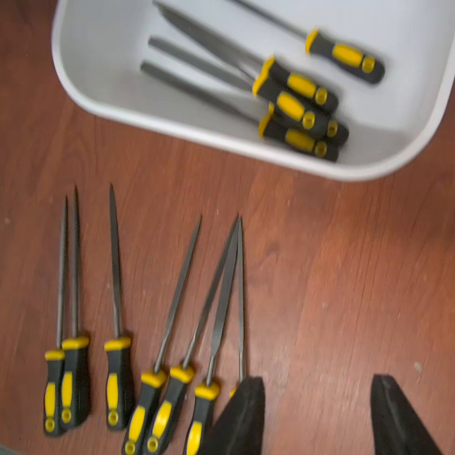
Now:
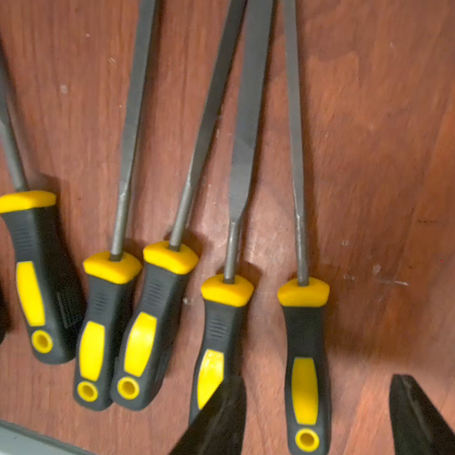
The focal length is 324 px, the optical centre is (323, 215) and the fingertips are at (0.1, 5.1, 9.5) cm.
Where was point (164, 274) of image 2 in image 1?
[178, 382]
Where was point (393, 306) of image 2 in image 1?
[285, 402]
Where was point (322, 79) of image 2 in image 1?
[254, 294]
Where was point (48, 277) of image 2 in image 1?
[122, 382]
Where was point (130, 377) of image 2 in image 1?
[154, 438]
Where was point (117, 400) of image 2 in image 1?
[146, 453]
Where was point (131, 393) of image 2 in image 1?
[153, 448]
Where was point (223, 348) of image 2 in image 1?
[202, 421]
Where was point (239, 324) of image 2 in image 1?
[211, 409]
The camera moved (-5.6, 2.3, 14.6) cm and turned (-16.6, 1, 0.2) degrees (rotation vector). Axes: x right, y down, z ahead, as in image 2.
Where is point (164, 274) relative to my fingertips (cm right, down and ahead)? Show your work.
Match in image 1: (178, 382)
Lens distortion: small, but non-square pixels can throw off triangulation
Estimated depth ≈ 11.2 cm
Right of the camera = (x - centre x) · depth / focal length = (164 - 323) · 11.2 / 324 = -5.5 cm
Down from the camera = (y - centre y) · depth / focal length = (274 - 215) · 11.2 / 324 = 2.0 cm
Offset = (right, down, depth) - fingertips = (-5.5, 2.0, 11.2) - (0.1, 5.1, 9.5) = (-5.6, -3.1, 1.7) cm
Would the fingertips close on that exact spot? no
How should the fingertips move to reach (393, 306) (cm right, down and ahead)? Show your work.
Match in image 1: (285, 402)
Lens distortion: small
With the camera's turn undone = (285, 402) rotated by (16.6, -1, -0.2) degrees = (284, 292)
Disparity in x = 284 - 393 = -109 px
Pixels from centre = 284 - 323 = -39 px
Depth = (focal length · move right - pixels from centre · move ahead) / disparity = (324 · (-5.6) - (-39) · 14.6) / (-109) = (-1814.4 - (-569.4)) / (-109) = -1245 / (-109) = 11.4 cm
Right of the camera ≈ 2.5 cm
Down from the camera ≈ 3.0 cm
Offset = (right, down, depth) - fingertips = (2.5, 3.0, 11.4) - (0.1, 5.1, 9.5) = (2.4, -2.1, 1.9) cm
Would the fingertips close on that exact spot? no
